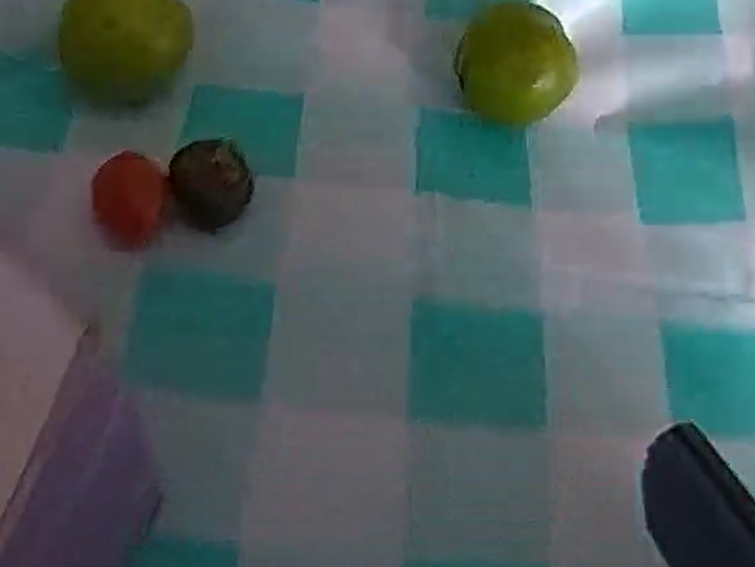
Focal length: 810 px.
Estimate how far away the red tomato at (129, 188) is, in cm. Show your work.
Actual span ≈ 4.2 cm
Opposite edges: (129, 150), (129, 250)
Apparent span = 250 - 150 = 100 px
Distance from the camera = focal length · actual span / apparent span = 810 · 4.2 / 100 = 34.0 cm
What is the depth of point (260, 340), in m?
0.32
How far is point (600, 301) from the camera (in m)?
0.34
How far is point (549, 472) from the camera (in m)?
0.29
